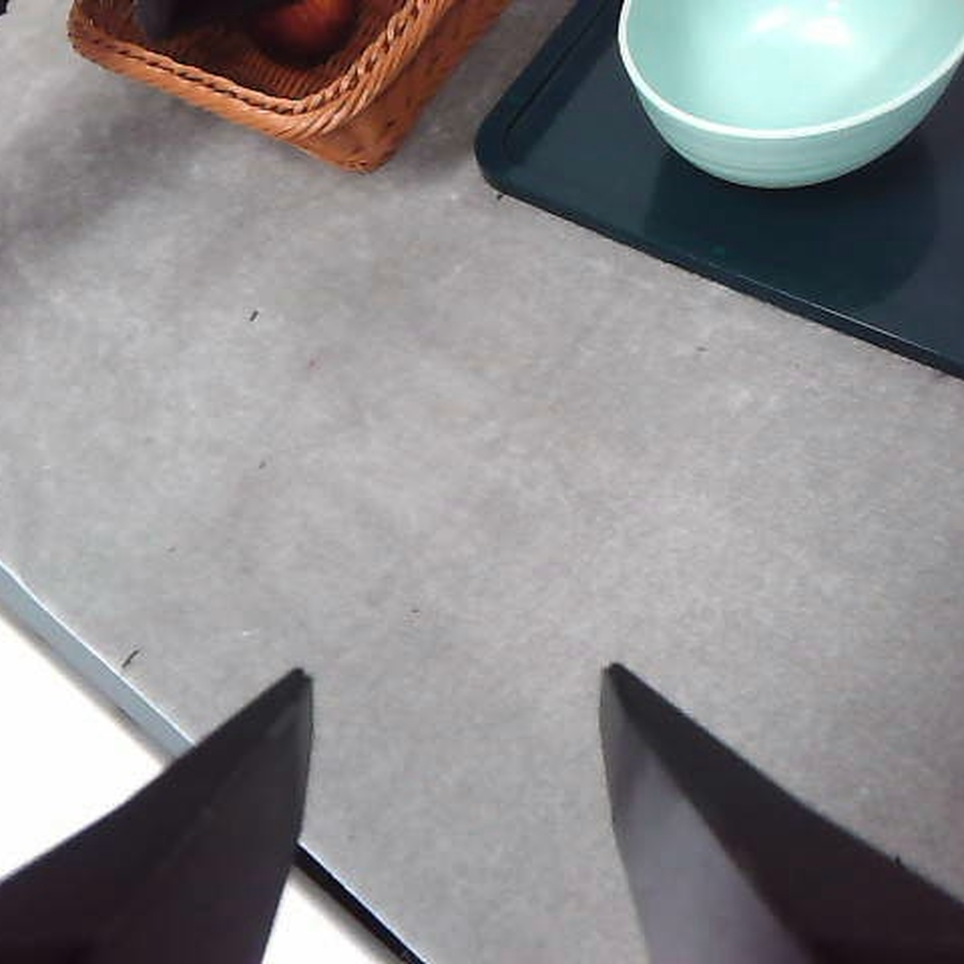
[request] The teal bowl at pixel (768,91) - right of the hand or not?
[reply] Yes.
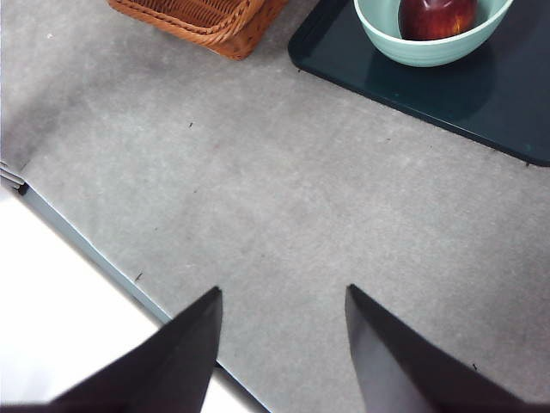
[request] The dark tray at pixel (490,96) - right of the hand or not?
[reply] Yes.
